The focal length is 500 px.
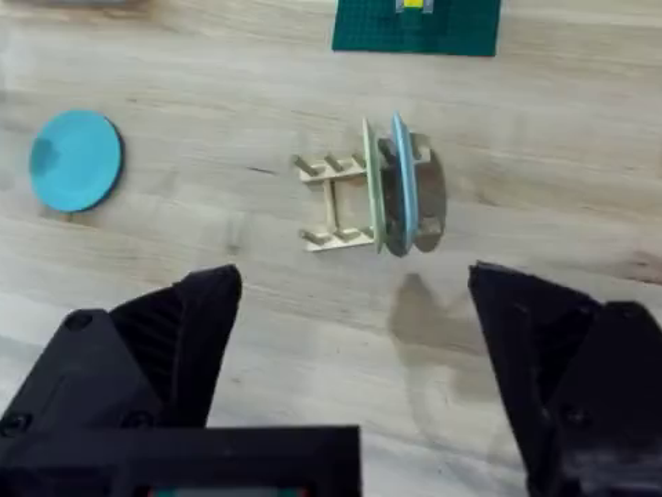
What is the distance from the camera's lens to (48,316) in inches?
22.18

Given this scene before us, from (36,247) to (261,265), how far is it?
0.268 m

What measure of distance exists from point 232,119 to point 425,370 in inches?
12.55

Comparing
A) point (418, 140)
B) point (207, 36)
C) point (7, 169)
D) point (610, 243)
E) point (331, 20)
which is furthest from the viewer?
point (7, 169)

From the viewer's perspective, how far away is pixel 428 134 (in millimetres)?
477

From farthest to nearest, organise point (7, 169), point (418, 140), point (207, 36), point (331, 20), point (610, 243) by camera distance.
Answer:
point (7, 169) > point (207, 36) > point (331, 20) > point (418, 140) > point (610, 243)

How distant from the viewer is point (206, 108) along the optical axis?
53.9cm

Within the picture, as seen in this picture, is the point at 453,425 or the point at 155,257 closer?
the point at 453,425

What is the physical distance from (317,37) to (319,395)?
357mm

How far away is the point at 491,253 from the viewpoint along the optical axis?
1.483ft

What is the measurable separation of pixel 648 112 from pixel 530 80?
0.105 m

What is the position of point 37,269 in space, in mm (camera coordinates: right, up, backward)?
(-324, -23, -573)

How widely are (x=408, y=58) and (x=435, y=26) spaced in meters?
0.038

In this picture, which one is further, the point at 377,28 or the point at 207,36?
the point at 207,36

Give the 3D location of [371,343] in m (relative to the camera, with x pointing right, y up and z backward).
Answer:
(0.038, -0.088, -0.473)

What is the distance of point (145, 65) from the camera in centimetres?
56.3

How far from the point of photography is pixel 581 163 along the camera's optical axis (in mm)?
440

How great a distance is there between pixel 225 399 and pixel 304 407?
0.081m

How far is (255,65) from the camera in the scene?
0.529m

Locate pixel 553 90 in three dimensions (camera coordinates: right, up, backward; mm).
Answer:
(204, 145, -451)

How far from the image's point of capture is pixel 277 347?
49.5 cm

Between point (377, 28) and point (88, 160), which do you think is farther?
point (88, 160)

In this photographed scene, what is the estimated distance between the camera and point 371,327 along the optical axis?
47.4 centimetres
